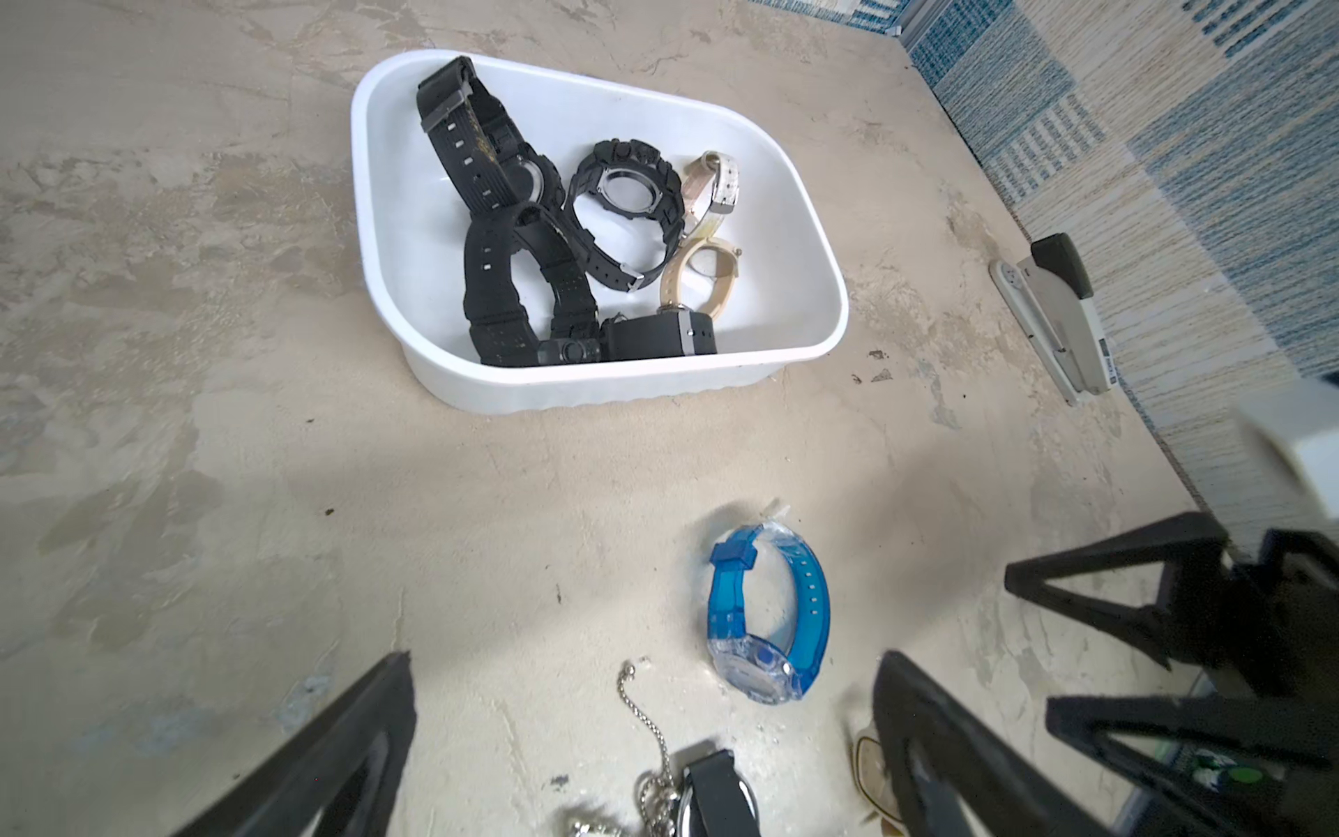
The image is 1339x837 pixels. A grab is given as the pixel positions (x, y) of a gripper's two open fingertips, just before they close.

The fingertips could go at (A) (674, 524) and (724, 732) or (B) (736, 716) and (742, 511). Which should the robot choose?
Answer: B

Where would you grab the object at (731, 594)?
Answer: [[750, 513], [780, 717]]

